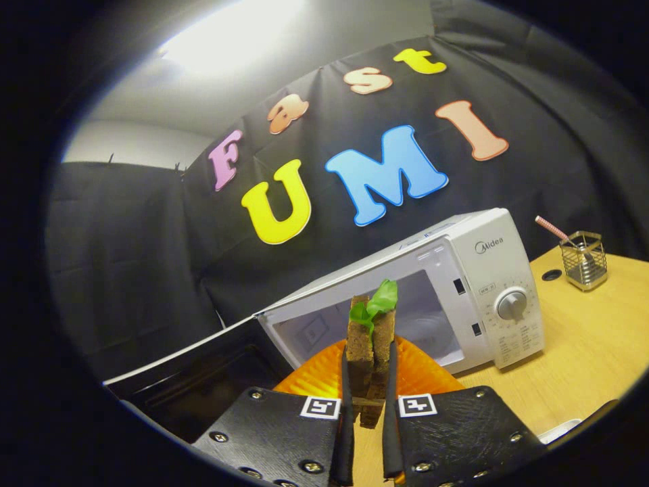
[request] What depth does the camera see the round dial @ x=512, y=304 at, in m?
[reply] 0.162 meters from the camera.
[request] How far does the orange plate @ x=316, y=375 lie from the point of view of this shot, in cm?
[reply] About 8.9 centimeters.
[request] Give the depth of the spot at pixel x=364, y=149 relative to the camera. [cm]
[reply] 67.8 centimeters, roughly.
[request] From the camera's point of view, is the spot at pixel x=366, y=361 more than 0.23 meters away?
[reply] nope
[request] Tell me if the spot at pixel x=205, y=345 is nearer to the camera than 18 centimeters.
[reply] nope
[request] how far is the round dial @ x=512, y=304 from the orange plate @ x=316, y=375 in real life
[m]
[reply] The distance is about 0.214 meters.
